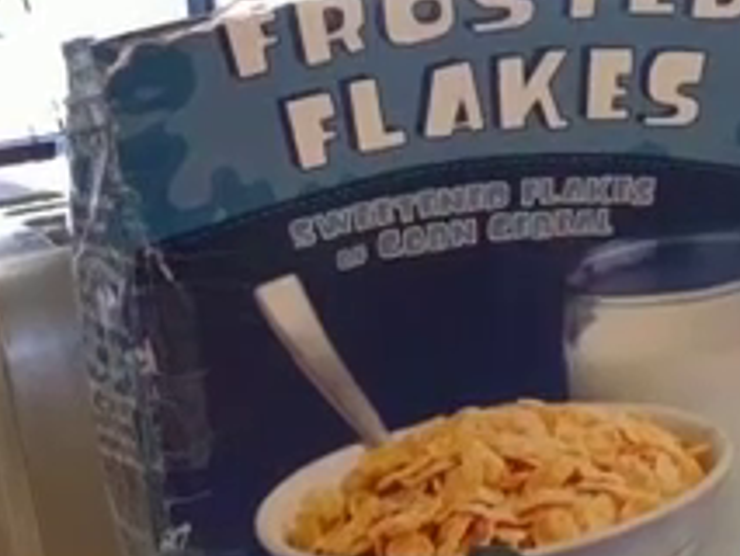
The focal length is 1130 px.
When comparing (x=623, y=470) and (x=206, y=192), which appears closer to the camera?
(x=206, y=192)

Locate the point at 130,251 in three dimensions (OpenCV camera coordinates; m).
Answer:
(-0.057, -0.006, 0.262)

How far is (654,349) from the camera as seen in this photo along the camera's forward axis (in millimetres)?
307

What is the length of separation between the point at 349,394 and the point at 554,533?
0.231 feet

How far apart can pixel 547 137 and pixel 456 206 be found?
0.028 meters

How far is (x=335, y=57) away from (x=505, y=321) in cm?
8.0

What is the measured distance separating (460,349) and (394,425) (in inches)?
1.01

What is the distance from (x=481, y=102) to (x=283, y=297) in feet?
0.217

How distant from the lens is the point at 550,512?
0.304 metres

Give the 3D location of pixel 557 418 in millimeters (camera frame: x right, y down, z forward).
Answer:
(49, 38, 304)

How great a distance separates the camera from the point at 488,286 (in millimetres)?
291

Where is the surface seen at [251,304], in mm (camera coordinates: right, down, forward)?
(-29, 7, 272)

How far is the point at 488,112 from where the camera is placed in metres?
0.281

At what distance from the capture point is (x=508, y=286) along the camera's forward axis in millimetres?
292

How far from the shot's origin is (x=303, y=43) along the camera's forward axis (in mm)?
263

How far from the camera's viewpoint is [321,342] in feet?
0.915

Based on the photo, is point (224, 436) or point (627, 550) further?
point (627, 550)

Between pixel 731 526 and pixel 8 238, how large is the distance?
0.319 metres

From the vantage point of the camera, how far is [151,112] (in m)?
0.255

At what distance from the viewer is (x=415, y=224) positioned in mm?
281
